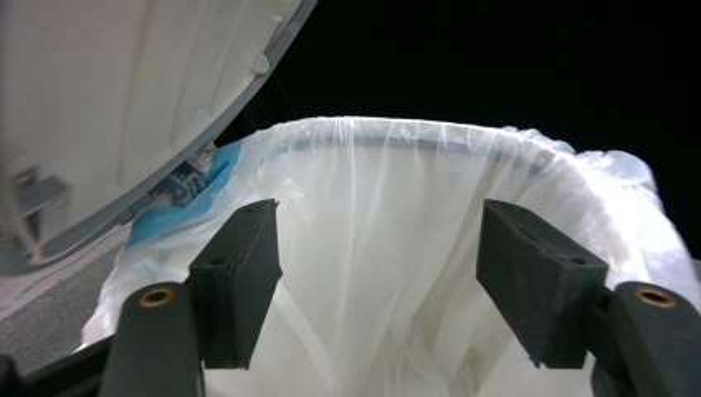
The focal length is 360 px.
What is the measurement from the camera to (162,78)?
151 mm

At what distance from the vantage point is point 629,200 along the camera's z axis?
0.151 meters

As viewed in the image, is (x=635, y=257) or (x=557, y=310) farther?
(x=635, y=257)

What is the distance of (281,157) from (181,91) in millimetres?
80

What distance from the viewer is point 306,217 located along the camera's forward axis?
0.837ft

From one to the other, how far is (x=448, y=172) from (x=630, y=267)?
11.7 centimetres

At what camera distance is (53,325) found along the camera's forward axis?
45.21 inches

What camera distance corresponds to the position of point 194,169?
0.192m

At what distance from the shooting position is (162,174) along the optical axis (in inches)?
6.82

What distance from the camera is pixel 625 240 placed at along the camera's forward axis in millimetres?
137

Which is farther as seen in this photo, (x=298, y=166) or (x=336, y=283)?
(x=336, y=283)

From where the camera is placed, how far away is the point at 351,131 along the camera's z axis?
24.2 centimetres

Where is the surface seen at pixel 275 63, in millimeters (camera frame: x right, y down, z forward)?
(-47, -85, 224)

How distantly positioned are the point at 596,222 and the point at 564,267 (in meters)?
0.099

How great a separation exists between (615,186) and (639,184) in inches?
0.45

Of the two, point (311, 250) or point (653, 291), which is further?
point (311, 250)

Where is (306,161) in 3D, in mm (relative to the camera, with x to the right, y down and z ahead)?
(-30, -26, 246)

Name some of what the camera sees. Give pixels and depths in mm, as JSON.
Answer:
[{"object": "thin white-and-blue bag", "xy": [397, 248], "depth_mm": 263}]
